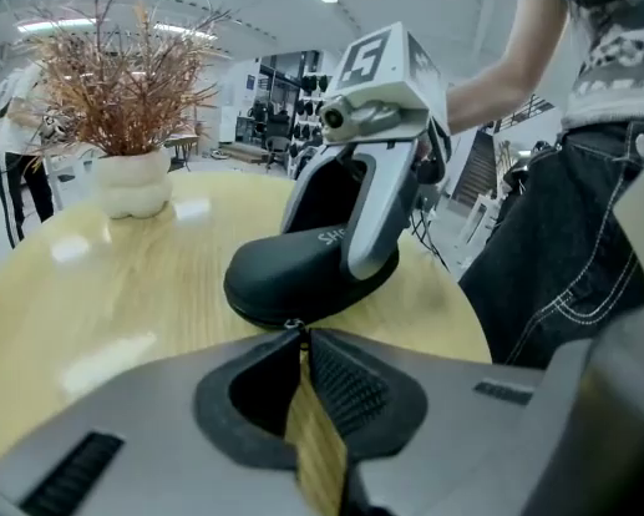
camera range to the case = 10.6 centimetres
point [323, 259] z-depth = 11.2 centimetres
